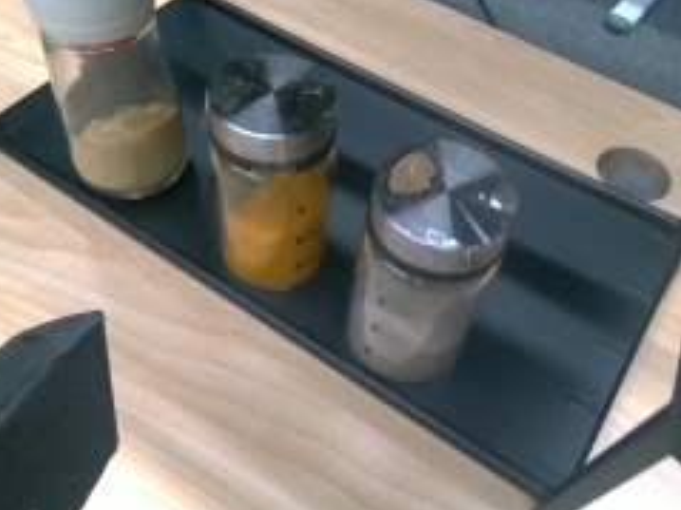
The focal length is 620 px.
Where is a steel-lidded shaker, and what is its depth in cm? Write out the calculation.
Pixel: (445, 198)
Edge pixels: (362, 241), (488, 280)
Size in the image = √((488 − 362)² + (280 − 241)²) = 132 px
Real size ≈ 5.1 cm
Depth = focal length × real size ÷ size in the image = 620 × 5.1 ÷ 132 = 24.0 cm
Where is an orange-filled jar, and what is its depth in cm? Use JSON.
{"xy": [269, 98], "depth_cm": 25.6}
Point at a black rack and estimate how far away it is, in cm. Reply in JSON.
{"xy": [517, 406], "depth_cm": 30.7}
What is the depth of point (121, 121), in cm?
31.6
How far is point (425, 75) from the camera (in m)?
0.463
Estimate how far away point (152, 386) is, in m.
0.310
